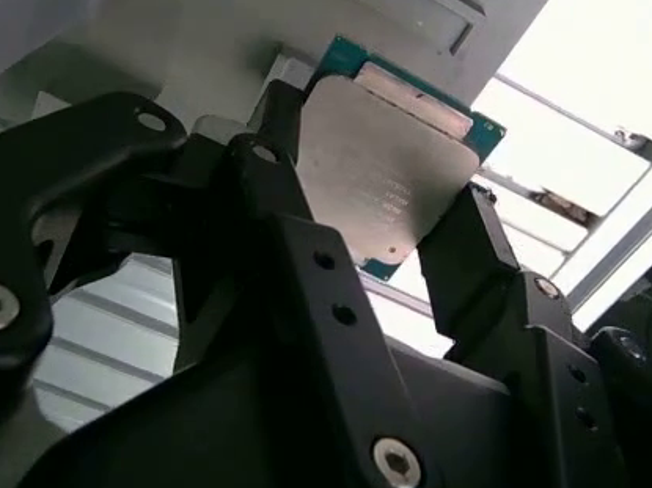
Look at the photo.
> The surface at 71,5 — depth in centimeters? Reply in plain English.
The surface at 71,5 sits about 20.2 centimeters away.
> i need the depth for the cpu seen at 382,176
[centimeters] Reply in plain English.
The depth is 14.8 centimeters.
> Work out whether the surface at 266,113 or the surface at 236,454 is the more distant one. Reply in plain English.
The surface at 266,113 is the farther one.
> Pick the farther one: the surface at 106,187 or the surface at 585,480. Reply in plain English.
The surface at 106,187.
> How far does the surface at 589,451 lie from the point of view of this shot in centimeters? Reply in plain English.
The camera is 8.2 centimeters from the surface at 589,451.
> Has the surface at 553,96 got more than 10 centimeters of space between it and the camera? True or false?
true
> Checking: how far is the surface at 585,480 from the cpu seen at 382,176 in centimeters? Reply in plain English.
About 8.6 centimeters, straight-line.
